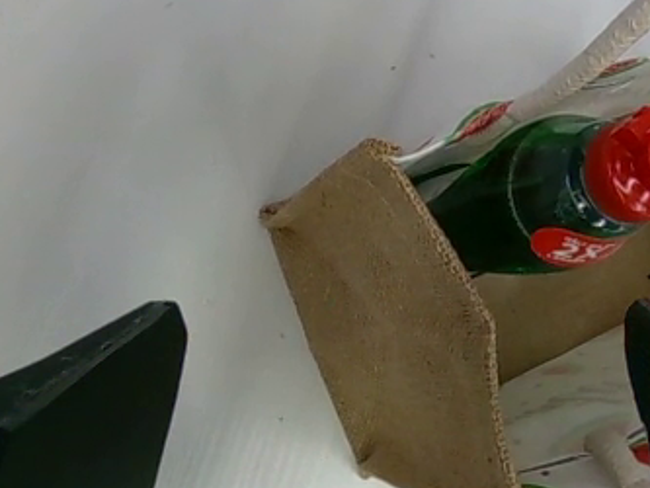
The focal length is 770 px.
the spot at (x=36, y=16) vs the spot at (x=547, y=198) farther ... the spot at (x=36, y=16)
the spot at (x=555, y=125) distance from lens ... 232 mm
larger camera distance the spot at (x=533, y=442) or the spot at (x=215, y=248) ... the spot at (x=215, y=248)
the spot at (x=307, y=194) range from camera ... 295 mm
